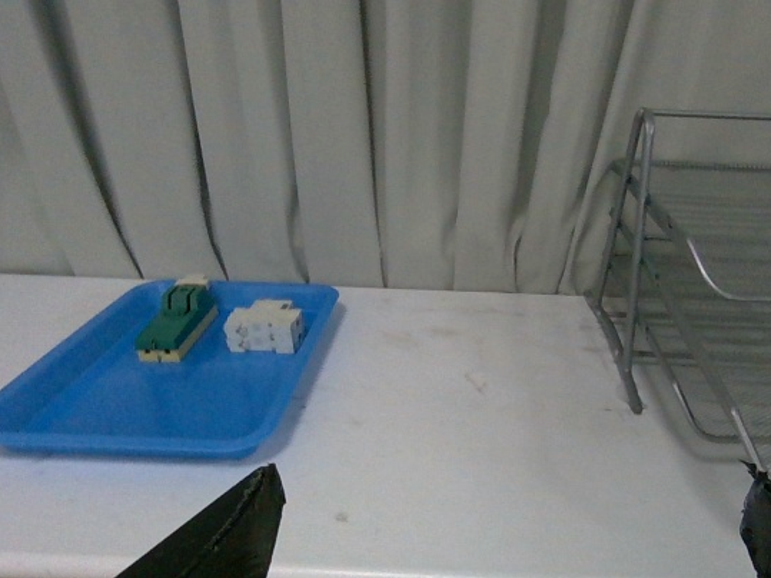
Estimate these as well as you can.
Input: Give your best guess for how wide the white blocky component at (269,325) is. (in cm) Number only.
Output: 8.3
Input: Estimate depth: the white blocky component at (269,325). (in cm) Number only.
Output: 62.7
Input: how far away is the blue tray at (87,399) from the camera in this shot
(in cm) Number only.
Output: 55.9
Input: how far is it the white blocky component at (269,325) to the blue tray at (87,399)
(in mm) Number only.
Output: 189
